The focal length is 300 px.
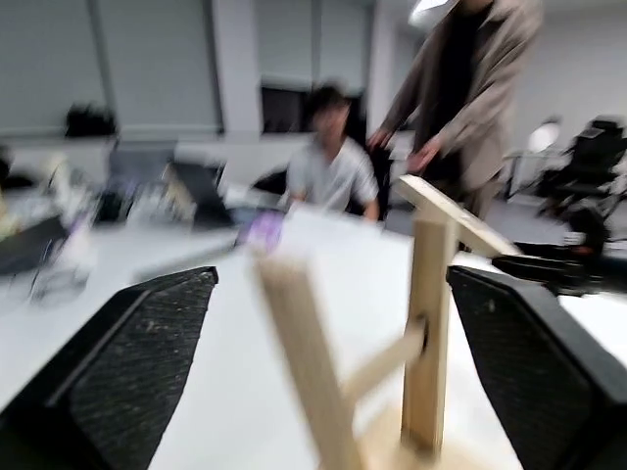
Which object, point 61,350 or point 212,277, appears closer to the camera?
point 61,350

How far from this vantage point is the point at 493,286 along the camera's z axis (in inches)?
2.91

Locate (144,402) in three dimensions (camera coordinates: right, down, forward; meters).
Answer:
(-0.037, 0.031, 0.063)

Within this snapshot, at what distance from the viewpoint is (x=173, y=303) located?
0.07m

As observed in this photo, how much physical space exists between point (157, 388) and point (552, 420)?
8.0 centimetres

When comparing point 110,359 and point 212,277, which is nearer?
point 110,359

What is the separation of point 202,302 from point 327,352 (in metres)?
0.09

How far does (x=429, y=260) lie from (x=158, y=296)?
0.22 metres

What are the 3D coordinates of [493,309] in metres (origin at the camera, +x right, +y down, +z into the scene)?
(0.042, 0.014, 0.073)

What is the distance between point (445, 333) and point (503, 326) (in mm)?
205

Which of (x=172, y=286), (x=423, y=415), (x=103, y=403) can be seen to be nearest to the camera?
(x=103, y=403)

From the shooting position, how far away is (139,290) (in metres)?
0.07

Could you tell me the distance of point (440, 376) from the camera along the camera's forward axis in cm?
26.4

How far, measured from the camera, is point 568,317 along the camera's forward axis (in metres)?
0.06

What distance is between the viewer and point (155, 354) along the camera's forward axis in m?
0.07

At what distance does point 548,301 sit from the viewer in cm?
6.5

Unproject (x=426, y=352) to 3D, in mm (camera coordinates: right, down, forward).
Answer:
(94, 87, 263)

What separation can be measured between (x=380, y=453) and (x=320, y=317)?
0.21 metres

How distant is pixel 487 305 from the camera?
0.248ft

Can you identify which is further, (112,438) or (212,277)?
(212,277)

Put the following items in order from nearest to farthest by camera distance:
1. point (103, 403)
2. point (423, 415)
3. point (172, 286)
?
point (103, 403)
point (172, 286)
point (423, 415)

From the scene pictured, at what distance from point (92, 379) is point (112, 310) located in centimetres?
1.6

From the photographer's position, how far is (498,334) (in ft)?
0.23
